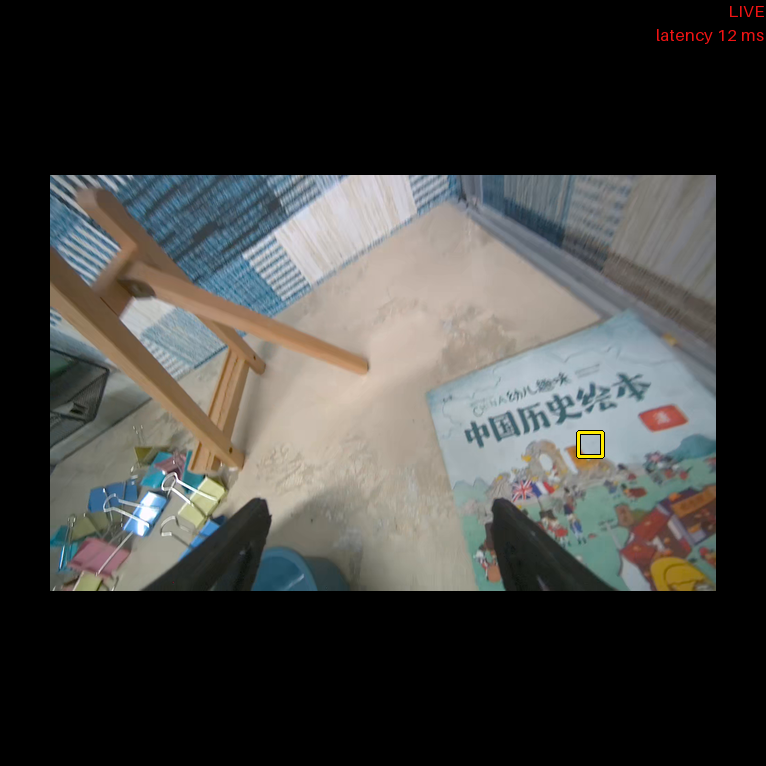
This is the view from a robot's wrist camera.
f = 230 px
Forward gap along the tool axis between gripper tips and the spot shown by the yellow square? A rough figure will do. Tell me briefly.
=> 8 centimeters.
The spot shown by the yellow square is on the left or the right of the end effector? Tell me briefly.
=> From what I can see, right.
